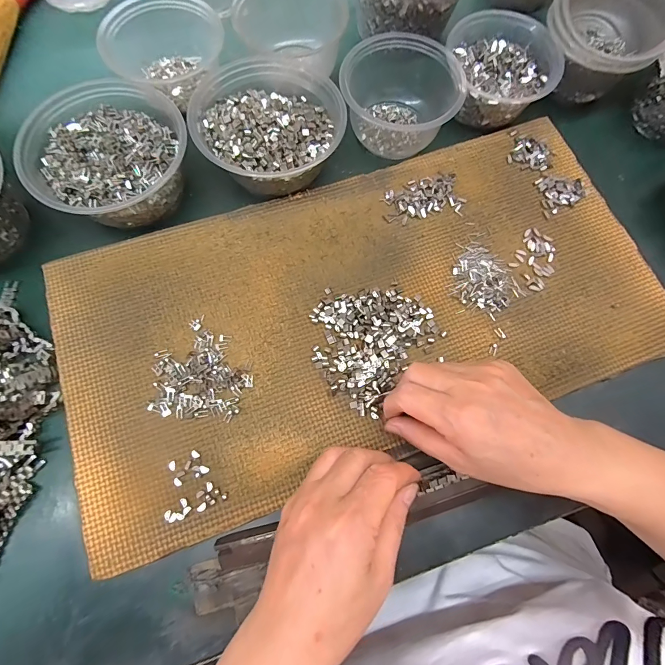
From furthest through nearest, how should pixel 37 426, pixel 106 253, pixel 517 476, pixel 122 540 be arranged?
pixel 106 253
pixel 37 426
pixel 122 540
pixel 517 476

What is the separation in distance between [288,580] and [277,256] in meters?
0.25

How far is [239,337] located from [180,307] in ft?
0.20

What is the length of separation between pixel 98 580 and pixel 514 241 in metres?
0.44

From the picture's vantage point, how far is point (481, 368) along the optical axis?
24.4cm

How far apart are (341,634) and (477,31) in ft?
1.73

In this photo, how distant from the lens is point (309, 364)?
11.90 inches

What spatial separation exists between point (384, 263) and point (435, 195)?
9.0 centimetres

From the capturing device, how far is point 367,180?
1.182ft

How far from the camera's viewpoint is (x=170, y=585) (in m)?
0.26

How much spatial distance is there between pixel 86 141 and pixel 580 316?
18.23 inches

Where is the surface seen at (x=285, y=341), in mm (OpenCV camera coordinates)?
(-41, 8, 308)

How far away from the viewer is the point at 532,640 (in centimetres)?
20.0

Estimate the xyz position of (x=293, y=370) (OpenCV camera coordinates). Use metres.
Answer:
(-0.033, 0.032, 0.301)

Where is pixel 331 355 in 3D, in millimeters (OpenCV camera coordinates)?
(-1, 19, 302)

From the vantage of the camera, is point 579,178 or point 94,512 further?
point 579,178

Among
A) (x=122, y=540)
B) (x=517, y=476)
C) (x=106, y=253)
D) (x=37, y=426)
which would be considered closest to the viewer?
(x=517, y=476)

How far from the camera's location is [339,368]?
0.30 m

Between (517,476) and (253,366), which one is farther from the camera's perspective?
(253,366)

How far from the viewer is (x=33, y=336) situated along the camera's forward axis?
30.1 cm

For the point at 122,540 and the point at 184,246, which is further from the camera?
the point at 184,246

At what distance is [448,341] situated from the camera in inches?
12.34

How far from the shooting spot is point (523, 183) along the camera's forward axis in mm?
362
